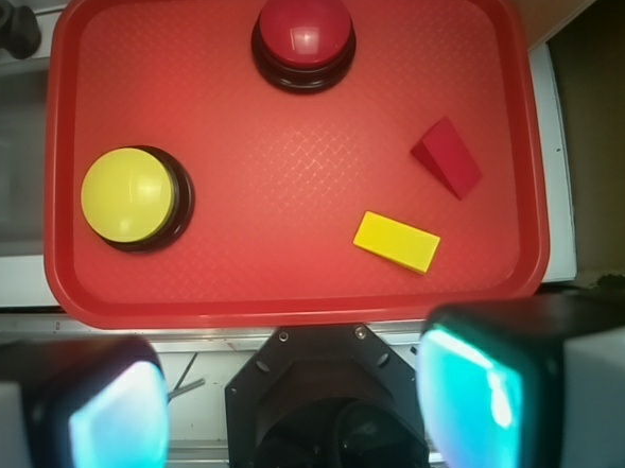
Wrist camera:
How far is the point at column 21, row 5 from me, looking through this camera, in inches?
11.1
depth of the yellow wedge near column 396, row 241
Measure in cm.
28.0
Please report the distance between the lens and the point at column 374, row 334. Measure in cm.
27.7
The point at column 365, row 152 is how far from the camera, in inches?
11.7
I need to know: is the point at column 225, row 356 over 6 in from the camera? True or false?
true
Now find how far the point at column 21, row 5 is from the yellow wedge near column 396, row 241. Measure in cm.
40.6
